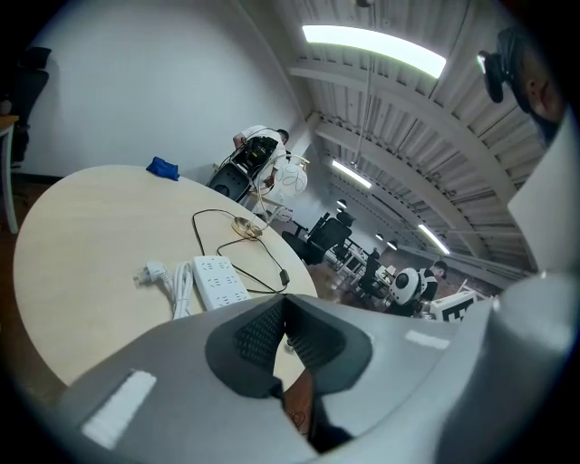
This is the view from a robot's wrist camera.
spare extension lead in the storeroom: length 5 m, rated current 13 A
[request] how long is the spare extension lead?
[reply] 5 m
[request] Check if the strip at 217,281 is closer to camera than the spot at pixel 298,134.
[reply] Yes
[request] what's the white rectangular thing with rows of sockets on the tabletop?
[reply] It is a power strip.
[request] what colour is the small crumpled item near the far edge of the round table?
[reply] It is blue.
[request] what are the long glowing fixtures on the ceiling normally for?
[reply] They are normally used to light up the room.
